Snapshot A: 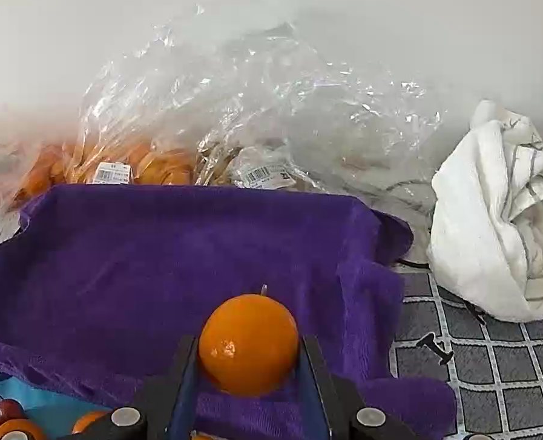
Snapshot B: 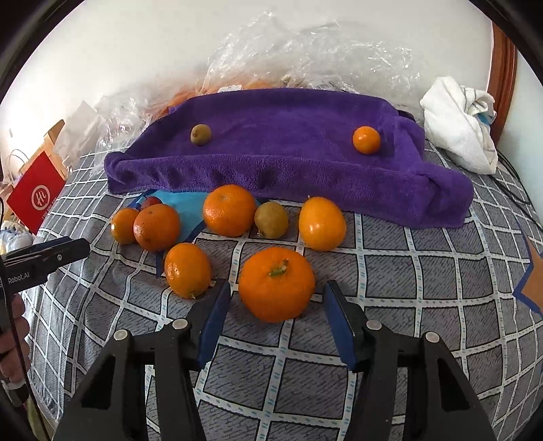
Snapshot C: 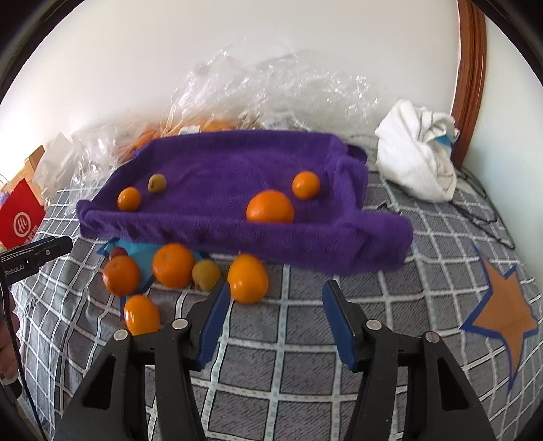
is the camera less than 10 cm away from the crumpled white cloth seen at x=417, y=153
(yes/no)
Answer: no
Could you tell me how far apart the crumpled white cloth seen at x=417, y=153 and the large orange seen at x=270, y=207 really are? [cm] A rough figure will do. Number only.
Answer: 20
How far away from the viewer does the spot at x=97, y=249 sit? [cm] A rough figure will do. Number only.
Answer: 19
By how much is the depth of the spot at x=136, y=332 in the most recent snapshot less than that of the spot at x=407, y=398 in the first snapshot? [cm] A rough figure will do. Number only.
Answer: 6
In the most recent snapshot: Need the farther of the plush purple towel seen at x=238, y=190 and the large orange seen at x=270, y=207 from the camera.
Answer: plush purple towel
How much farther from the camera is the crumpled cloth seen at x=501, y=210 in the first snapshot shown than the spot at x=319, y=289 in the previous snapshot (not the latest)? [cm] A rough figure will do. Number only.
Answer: 13
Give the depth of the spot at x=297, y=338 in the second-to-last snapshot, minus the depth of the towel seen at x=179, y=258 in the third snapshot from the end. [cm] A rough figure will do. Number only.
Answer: -21
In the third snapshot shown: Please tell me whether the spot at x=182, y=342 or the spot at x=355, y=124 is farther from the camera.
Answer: spot at x=355, y=124
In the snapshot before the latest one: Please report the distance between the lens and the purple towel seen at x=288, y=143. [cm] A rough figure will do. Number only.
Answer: 22
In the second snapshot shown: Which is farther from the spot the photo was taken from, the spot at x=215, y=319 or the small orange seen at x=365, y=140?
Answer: small orange seen at x=365, y=140
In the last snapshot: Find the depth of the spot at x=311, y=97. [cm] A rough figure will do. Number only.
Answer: 33
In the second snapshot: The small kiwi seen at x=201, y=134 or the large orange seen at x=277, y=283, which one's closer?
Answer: large orange
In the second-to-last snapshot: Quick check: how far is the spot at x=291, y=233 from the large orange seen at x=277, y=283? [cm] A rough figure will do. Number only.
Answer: 6
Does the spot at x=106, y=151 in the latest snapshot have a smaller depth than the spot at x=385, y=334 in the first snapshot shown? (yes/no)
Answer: no
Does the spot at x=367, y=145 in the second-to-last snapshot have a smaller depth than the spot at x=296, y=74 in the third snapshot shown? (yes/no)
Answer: yes
